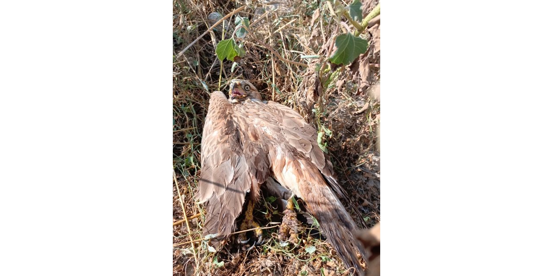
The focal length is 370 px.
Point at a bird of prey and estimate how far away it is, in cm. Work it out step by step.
Position in the image: (262, 157)
Opposite edges: (207, 112), (365, 253)
Apparent span = √((365 - 207)² + (253 - 112)²) = 212 px
True span ≈ 44.4 cm
Distance from the camera = focal length · true span / apparent span = 370 · 44.4 / 212 = 77.5 cm
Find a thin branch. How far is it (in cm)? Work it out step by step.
Position in the image: (233, 233)
Opposite edges: (173, 245), (278, 225)
Apparent span = √((278 - 173)² + (245 - 225)²) = 107 px
True span ≈ 21.7 cm
Distance from the camera = focal length · true span / apparent span = 370 · 21.7 / 107 = 75.0 cm
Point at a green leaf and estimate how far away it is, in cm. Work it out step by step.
Position in the image: (348, 48)
Opposite edges: (330, 61), (363, 39)
Apparent span = √((363 - 330)² + (61 - 39)²) = 40 px
True span ≈ 7.0 cm
Distance from the camera = focal length · true span / apparent span = 370 · 7.0 / 40 = 64.8 cm
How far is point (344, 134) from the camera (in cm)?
82.8
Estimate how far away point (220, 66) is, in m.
0.858
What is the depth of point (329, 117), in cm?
83.3
